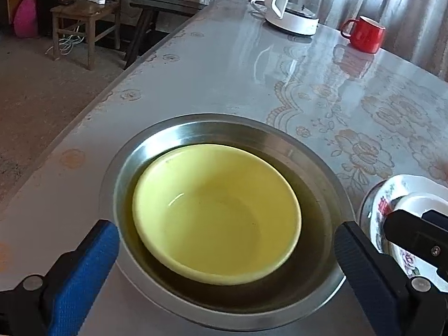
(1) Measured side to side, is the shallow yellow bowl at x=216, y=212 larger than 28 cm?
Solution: nope
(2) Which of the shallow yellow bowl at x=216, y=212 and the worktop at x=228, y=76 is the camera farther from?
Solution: the worktop
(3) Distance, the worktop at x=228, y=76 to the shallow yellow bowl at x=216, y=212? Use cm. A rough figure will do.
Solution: about 25 cm
